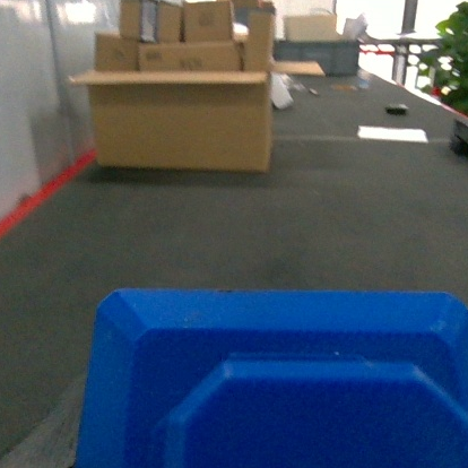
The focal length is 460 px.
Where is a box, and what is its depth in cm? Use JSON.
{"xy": [206, 19], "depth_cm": 110.1}
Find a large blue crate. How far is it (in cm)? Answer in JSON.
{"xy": [214, 384], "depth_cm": 5.8}
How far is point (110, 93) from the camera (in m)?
1.147
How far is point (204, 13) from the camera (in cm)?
109.7
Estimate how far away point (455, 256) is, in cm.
76.8
